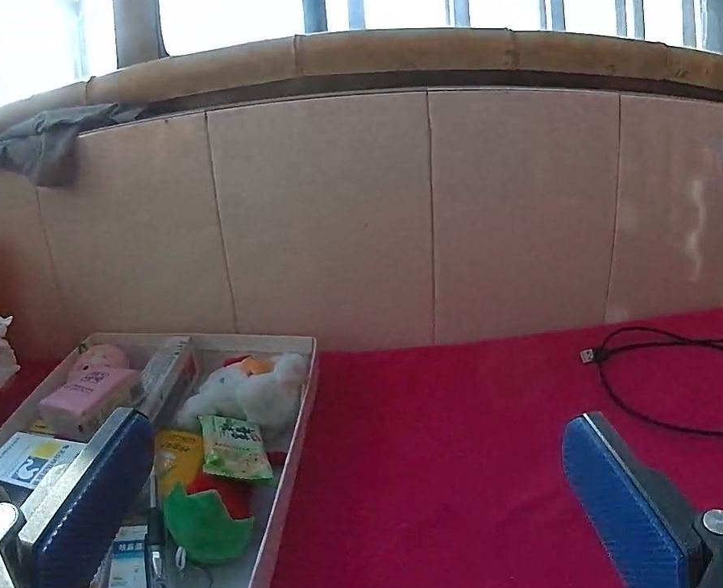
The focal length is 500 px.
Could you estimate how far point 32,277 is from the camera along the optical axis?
0.46m

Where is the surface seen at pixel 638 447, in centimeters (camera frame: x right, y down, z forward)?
(21.5, 12.0, 33.1)

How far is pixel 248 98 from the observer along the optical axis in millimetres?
436

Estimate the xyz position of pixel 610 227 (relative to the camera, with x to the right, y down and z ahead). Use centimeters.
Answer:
(25.7, -6.8, 46.4)

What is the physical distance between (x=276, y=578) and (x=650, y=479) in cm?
25.7

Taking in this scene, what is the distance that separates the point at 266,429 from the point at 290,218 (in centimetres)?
19.1

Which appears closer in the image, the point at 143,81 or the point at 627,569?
the point at 627,569

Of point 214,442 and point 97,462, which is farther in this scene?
point 214,442

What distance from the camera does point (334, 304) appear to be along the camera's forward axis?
1.592 ft

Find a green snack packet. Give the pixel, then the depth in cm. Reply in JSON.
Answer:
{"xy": [235, 448], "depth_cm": 31.6}

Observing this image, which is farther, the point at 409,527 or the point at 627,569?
the point at 409,527

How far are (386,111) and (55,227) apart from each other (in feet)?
1.15

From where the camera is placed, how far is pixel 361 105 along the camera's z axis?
0.41 metres

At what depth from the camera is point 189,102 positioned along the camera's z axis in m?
0.43

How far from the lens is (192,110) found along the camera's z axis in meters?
0.43

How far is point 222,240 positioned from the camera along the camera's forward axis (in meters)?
0.46

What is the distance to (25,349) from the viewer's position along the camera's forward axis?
494 mm

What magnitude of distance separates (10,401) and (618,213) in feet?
2.19
